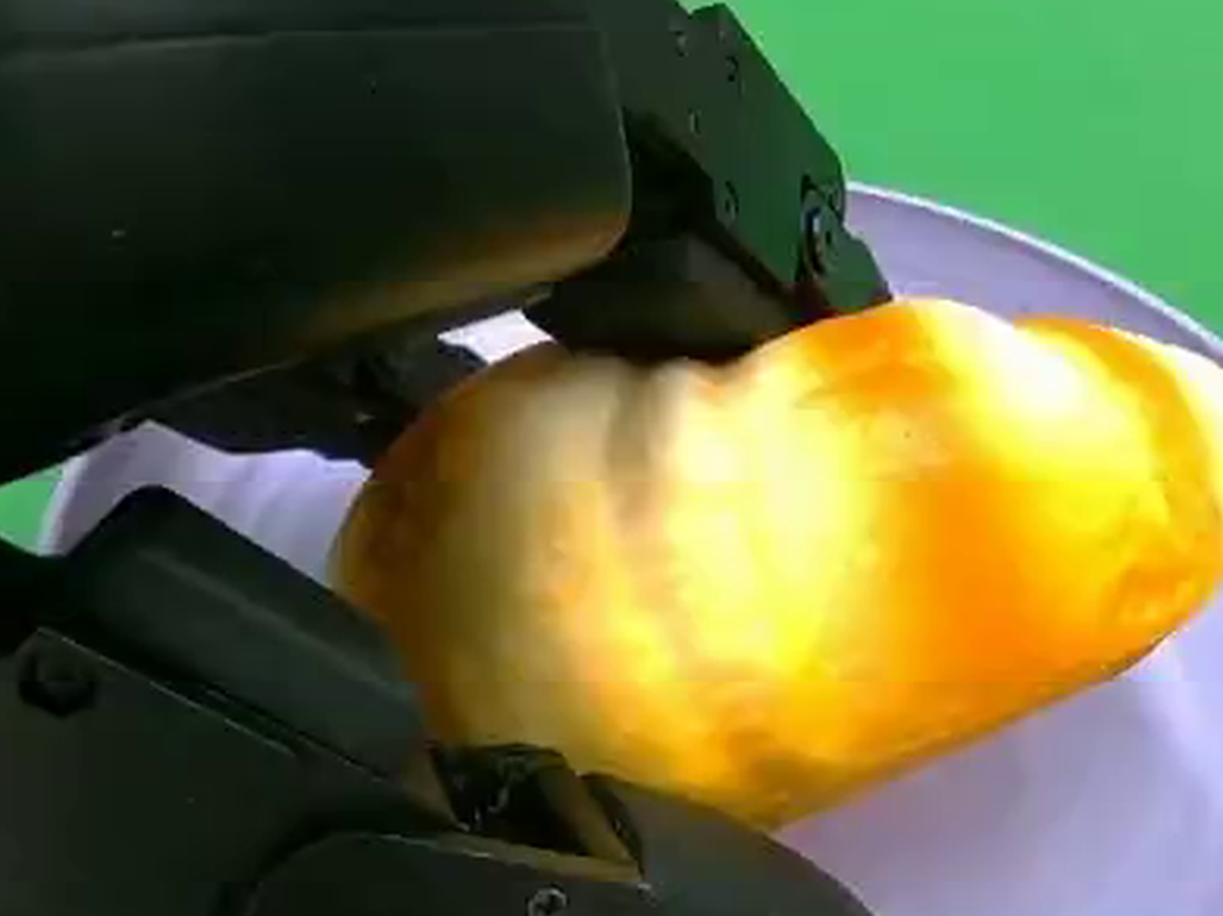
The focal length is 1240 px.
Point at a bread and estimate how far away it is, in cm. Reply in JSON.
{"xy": [752, 583], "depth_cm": 12.0}
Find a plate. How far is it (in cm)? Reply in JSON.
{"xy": [1171, 908], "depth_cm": 16.4}
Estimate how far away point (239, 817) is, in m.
0.080
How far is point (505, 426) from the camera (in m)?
0.127
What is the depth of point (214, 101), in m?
0.064
